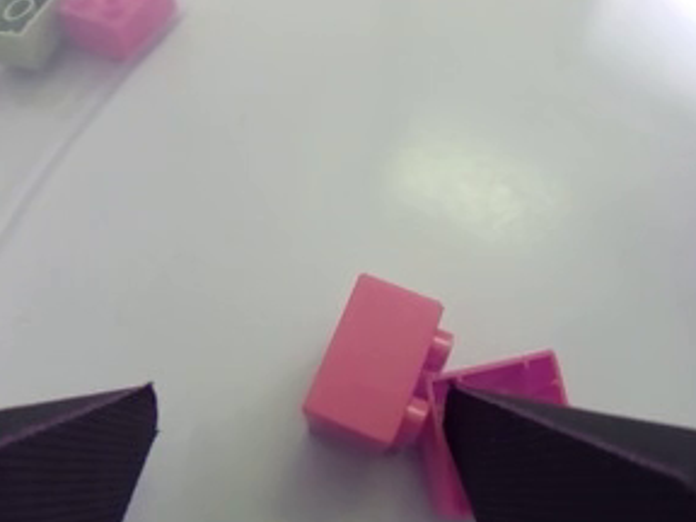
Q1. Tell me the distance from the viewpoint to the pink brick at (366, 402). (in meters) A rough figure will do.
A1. Roughly 0.10m.

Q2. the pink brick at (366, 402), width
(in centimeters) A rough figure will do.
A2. Roughly 2cm.

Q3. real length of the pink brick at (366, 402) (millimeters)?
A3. Roughly 30mm.

